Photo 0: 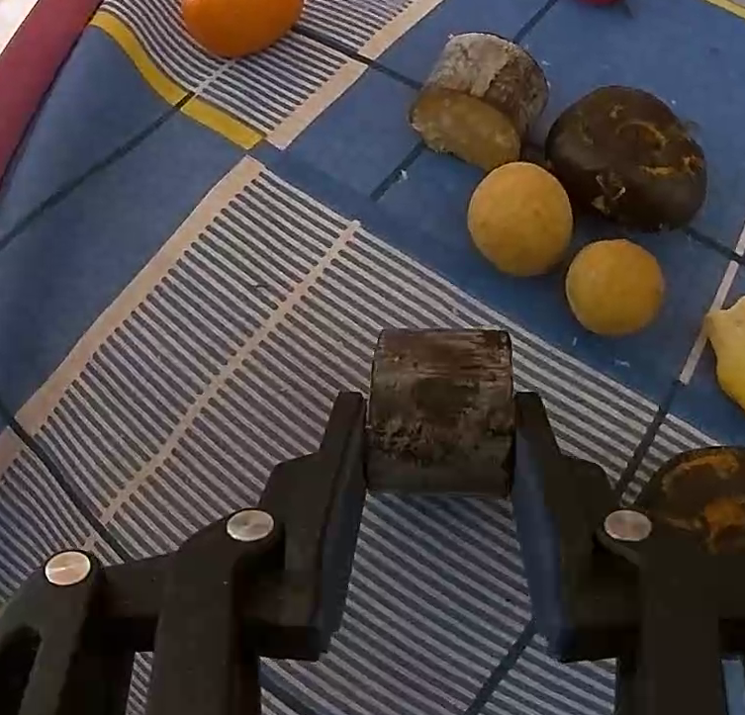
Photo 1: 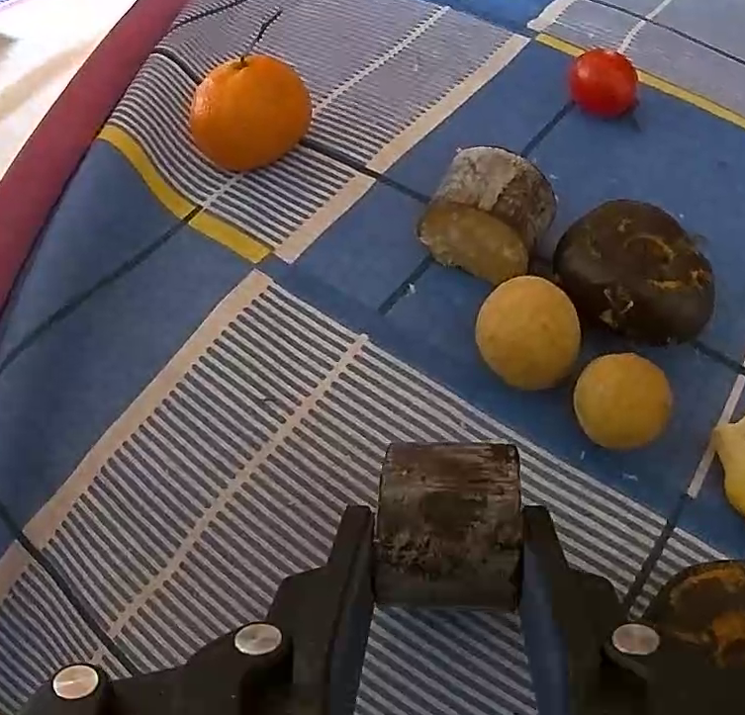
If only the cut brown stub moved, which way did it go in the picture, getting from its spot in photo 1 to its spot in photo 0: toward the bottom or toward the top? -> Toward the top
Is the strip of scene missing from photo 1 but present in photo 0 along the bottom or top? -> Bottom
